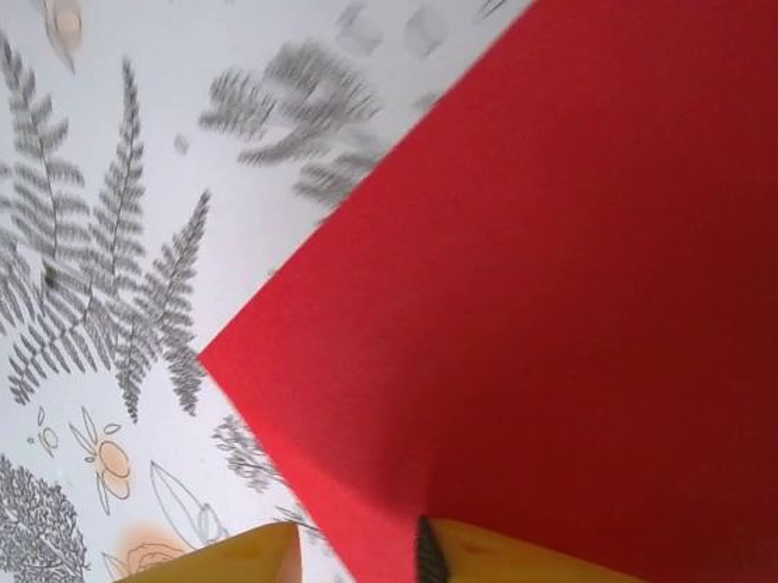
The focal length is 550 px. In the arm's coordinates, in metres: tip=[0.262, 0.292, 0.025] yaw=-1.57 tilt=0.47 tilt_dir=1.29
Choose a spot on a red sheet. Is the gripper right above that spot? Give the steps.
Red sheet: at (534, 339)
Where the gripper would land: (393, 500)
Gap right in the picture ≈ 0.023 m
Gap up in the picture ≈ 0.035 m
Picture right, in the arm's axes = (cos(yaw), sin(yaw)) = (cos(-1.57), sin(-1.57)) = (0.001, -1.000)
Picture up, in the arm's axes = (-sin(yaw), cos(yaw)) = (1.000, 0.001)
Move = gap right × picture right + gap up × picture up = 0.023 × (0.001, -1.000) + 0.035 × (1.000, 0.001) = (0.035, -0.023) m
New position = tip + move = (0.262, 0.292) + (0.035, -0.023) = (0.297, 0.269) m
Length of the move = √(0.035² + (-0.023)²) = 0.042 m
Lined up (within 0.02 m)? 0.042 ≥ 0.02, so no
